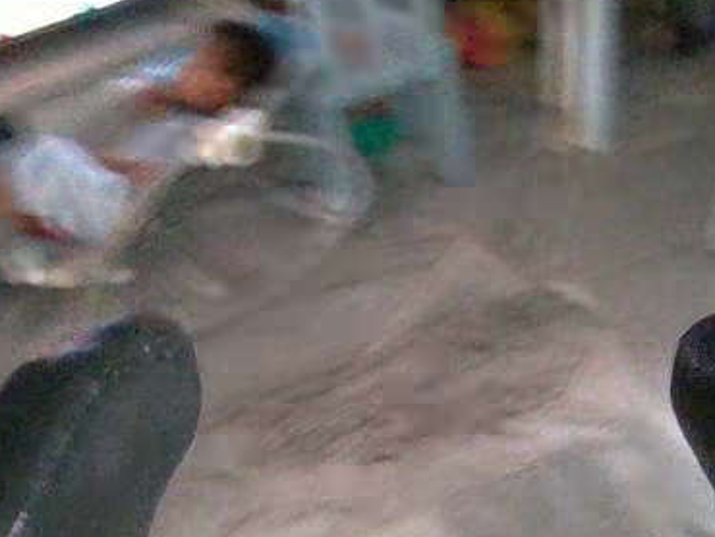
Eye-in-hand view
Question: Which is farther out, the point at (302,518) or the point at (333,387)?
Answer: It would be the point at (333,387).

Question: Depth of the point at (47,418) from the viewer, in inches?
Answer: Its depth is about 2.8 in.

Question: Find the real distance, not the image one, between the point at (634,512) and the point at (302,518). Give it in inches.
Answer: 15.6 in or so.

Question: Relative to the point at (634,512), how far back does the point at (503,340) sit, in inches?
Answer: About 9.8 in further away.

